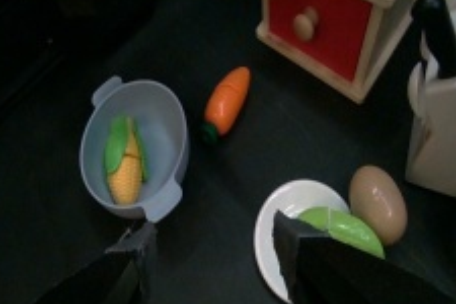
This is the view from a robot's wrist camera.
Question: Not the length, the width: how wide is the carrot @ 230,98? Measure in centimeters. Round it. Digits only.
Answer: 4

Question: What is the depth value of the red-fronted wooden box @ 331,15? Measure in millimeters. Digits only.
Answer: 378

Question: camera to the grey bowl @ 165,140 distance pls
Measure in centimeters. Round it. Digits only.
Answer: 44

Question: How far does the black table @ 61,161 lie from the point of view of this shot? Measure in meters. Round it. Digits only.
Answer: 0.48

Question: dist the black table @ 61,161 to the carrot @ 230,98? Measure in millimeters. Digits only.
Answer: 263

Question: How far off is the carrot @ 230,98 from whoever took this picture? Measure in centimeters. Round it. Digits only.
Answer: 43

